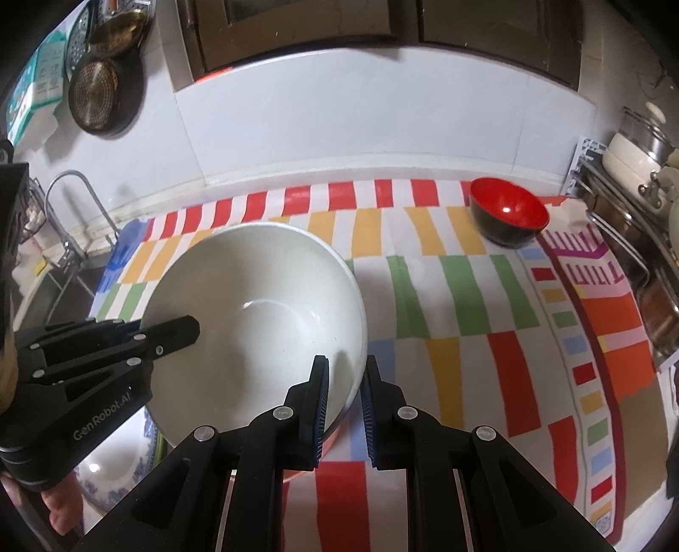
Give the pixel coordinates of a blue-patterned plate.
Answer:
(115, 480)

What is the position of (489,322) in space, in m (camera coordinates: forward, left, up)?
(0.249, -0.156, -0.032)

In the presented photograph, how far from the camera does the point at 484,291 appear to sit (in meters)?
0.274

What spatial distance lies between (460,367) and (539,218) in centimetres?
24.0

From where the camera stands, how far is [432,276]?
0.962ft

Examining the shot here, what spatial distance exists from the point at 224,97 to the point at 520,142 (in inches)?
20.10

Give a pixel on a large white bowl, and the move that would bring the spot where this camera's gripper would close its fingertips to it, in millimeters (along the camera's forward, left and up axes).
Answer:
[255,314], offset (35, 59, 22)

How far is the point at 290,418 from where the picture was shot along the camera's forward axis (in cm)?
7.4

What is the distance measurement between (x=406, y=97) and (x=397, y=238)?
0.743ft

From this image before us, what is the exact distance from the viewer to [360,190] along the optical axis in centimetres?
39.6

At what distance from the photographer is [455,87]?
11.02 inches

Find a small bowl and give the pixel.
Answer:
(507, 216)

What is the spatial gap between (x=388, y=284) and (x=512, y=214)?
228mm

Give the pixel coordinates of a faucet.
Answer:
(70,245)

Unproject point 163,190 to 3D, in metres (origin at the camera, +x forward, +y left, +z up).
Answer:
(0.432, 0.385, 0.217)

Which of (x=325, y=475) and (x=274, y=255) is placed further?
(x=325, y=475)

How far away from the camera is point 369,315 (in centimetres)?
26.8

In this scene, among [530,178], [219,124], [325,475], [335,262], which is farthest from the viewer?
[530,178]

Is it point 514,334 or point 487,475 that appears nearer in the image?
point 487,475

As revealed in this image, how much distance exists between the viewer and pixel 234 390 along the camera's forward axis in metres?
0.152

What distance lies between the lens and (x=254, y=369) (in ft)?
0.515

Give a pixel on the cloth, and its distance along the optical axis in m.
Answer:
(446, 288), 0.281 m
